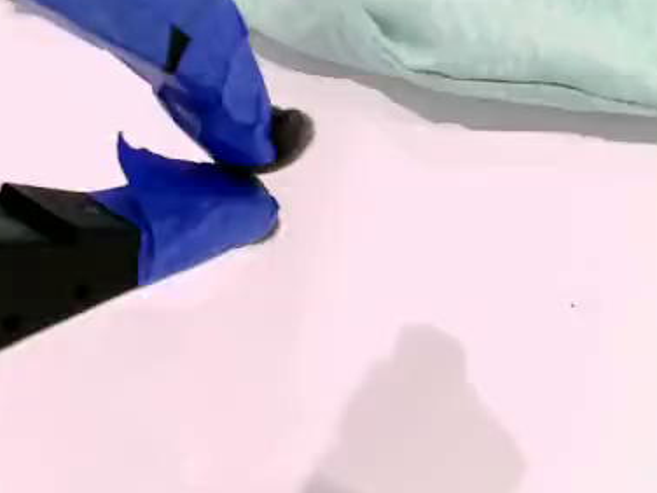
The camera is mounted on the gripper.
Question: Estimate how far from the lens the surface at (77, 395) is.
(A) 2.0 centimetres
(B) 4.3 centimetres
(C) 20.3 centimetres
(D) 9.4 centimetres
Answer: C

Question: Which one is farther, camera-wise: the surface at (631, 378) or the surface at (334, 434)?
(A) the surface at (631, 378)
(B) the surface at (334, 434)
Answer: B

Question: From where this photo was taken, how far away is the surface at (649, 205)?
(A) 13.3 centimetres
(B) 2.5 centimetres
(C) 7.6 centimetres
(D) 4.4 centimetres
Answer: A

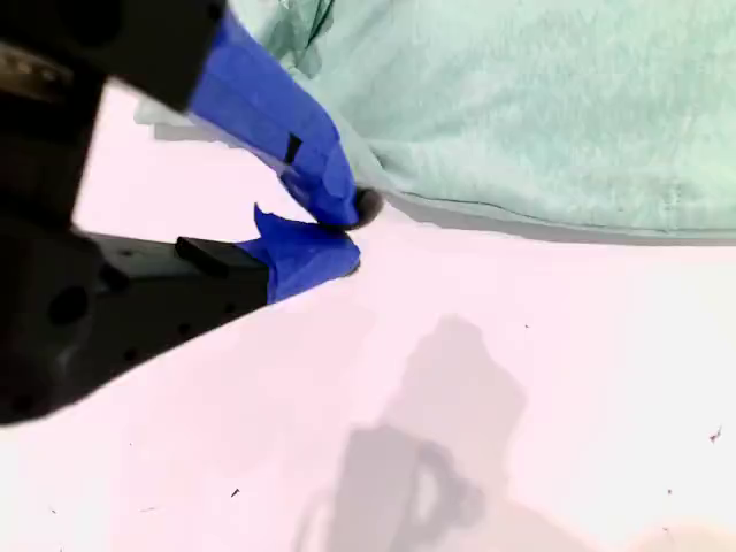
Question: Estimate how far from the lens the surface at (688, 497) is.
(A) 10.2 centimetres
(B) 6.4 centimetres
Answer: A

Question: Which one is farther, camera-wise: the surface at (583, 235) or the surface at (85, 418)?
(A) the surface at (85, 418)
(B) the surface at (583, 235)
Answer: A

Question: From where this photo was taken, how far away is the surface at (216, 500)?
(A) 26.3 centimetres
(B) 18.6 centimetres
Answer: B

